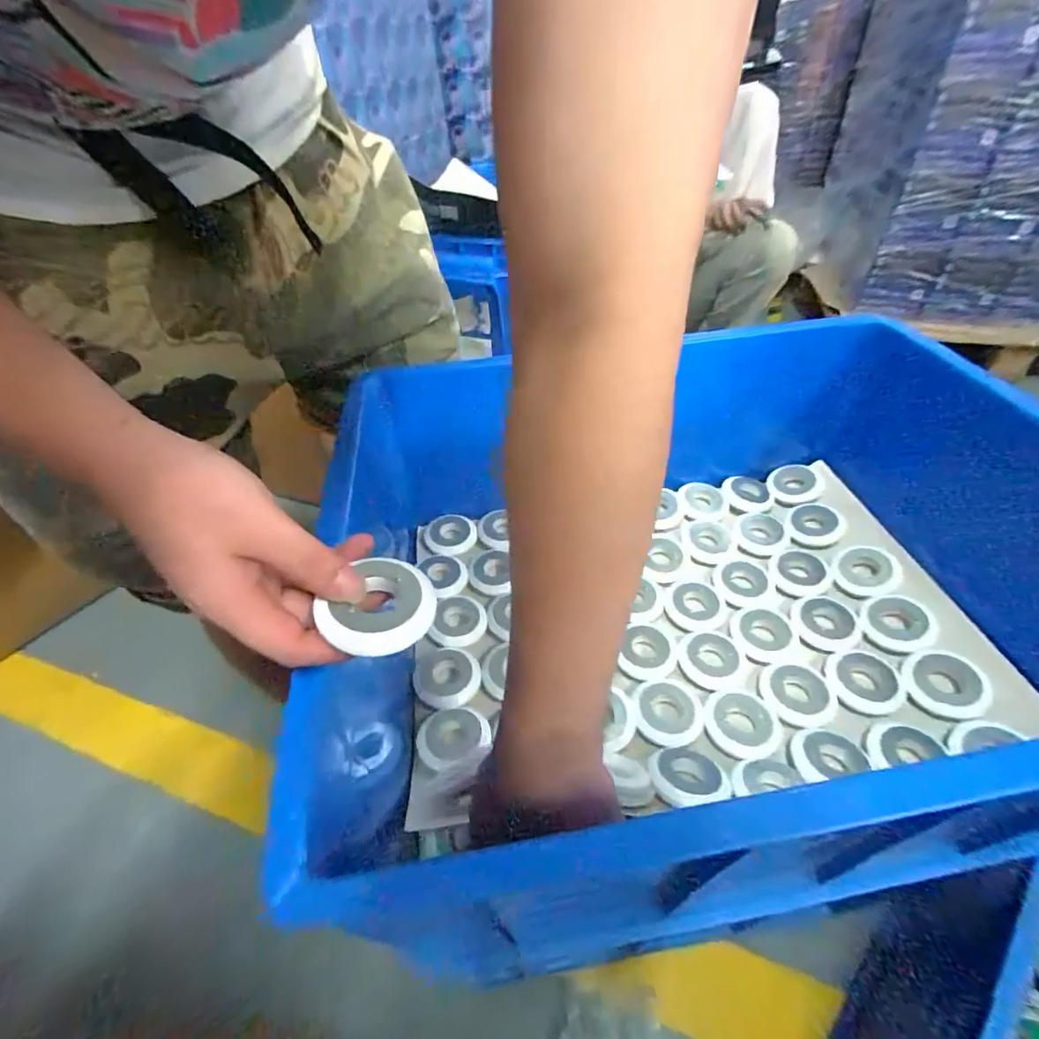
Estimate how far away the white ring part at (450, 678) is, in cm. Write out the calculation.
Edges: (413, 678), (481, 678)
Real span ~ 6.0 cm
Span in the image = 481 - 413 = 68 px
Focal length ~ 500 px
Depth = focal length * real span / span in the image = 500 * 6.0 / 68 = 44.1 cm
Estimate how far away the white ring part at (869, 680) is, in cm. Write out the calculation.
Edges: (827, 679), (899, 680)
Real span ~ 6.0 cm
Span in the image = sqrt((899 - 827)**2 + (680 - 679)**2) = 72 px
Depth = focal length * real span / span in the image = 500 * 6.0 / 72 = 41.7 cm
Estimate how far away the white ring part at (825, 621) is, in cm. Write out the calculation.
Edges: (792, 623), (857, 624)
Real span ~ 6.0 cm
Span in the image = sqrt((857 - 792)**2 + (624 - 623)**2) = 65 px
Depth = focal length * real span / span in the image = 500 * 6.0 / 65 = 46.2 cm
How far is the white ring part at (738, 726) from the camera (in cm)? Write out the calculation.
Edges: (704, 725), (781, 726)
Real span ~ 6.2 cm
Span in the image = sqrt((781 - 704)**2 + (726 - 725)**2) = 77 px
Depth = focal length * real span / span in the image = 500 * 6.2 / 77 = 40.3 cm
